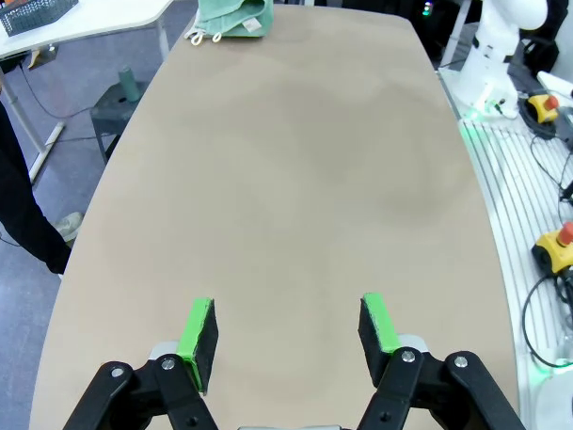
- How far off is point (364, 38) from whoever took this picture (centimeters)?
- 73.3 cm
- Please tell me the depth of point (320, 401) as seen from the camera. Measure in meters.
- 0.322 m
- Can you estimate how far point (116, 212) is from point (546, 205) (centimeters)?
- 89.0 cm
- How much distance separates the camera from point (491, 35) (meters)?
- 0.639 m
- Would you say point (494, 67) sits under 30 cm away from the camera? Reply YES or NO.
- NO
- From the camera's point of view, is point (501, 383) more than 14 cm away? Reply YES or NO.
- YES
